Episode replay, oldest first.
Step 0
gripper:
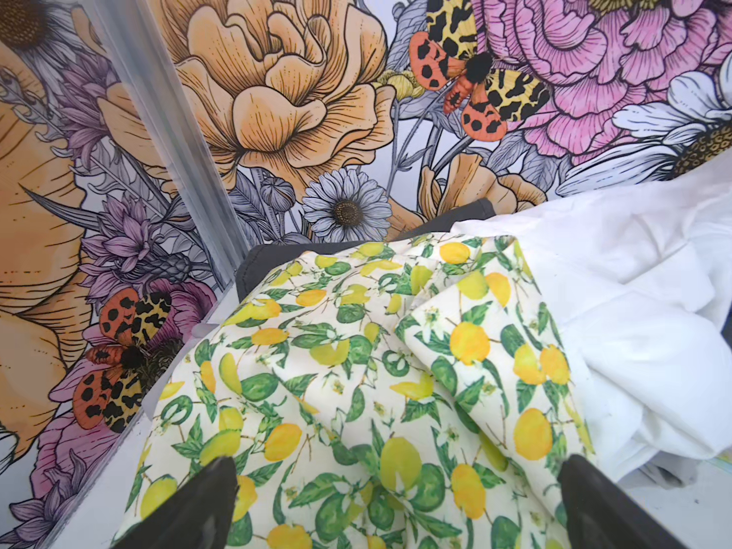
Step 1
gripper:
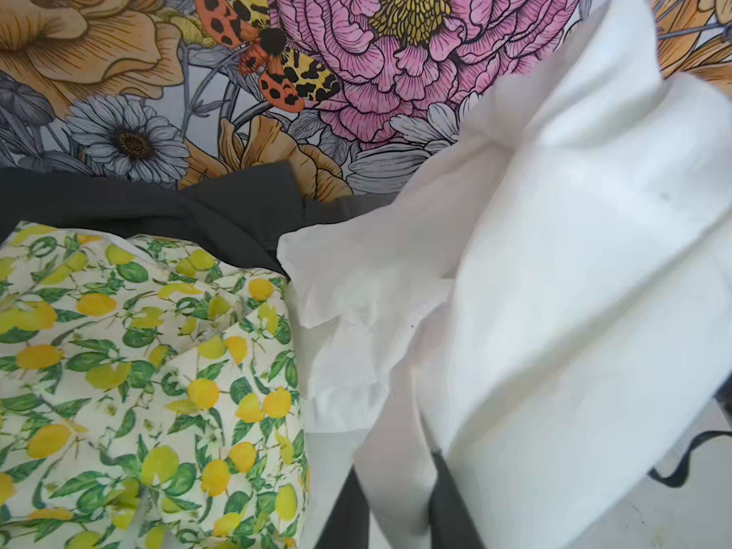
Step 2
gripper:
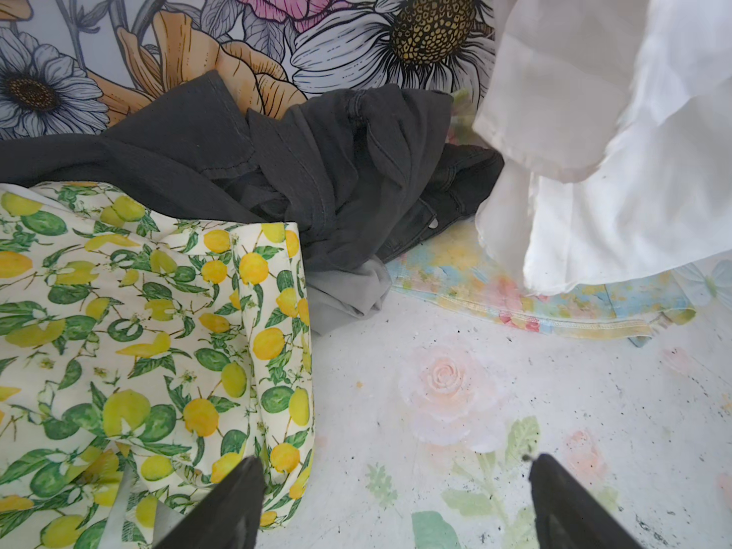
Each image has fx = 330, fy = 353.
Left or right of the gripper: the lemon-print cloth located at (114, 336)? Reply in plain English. Left, no doubt.
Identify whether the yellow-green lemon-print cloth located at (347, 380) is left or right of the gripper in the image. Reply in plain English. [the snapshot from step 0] Left, as far as I can tell.
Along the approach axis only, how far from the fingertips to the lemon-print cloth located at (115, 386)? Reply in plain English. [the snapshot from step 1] It's 124 mm.
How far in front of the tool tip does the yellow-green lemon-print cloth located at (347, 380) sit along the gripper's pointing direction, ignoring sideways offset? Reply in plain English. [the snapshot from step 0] Around 78 mm to go.
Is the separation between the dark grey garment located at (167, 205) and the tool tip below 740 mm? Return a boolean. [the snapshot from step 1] true
